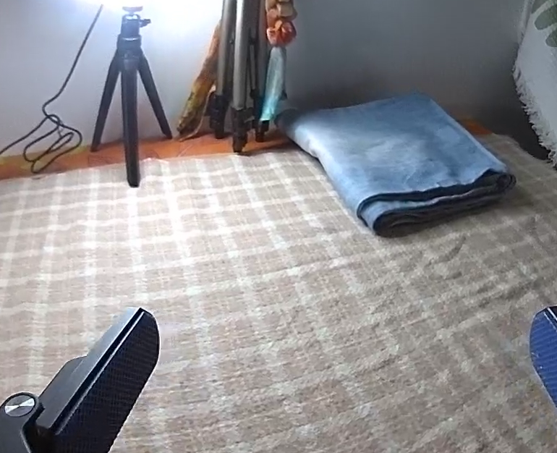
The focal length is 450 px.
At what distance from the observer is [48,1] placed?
413mm

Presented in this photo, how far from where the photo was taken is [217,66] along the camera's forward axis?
1.832 ft

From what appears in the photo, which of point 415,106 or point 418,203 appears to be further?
point 415,106

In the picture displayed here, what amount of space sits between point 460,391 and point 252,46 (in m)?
0.444

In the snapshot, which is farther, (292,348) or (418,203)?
(418,203)

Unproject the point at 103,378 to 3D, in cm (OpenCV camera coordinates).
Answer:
(-3.6, 3.1, 8.2)

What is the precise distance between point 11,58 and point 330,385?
488mm

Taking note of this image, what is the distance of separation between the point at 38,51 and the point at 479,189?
54.8cm

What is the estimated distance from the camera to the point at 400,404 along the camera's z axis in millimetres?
283

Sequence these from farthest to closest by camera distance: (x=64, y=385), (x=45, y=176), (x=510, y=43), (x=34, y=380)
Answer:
(x=510, y=43)
(x=45, y=176)
(x=34, y=380)
(x=64, y=385)

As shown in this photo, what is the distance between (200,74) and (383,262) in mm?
345

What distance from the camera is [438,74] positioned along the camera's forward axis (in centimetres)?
67.9

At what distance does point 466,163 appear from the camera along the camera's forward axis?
0.514 m

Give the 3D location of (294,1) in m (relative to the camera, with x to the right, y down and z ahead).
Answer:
(0.014, -0.297, 0.538)

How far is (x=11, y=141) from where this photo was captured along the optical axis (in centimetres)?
49.2

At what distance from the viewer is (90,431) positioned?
74mm

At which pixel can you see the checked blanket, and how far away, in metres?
[281, 315], 0.351 metres

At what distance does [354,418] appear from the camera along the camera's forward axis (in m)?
0.275
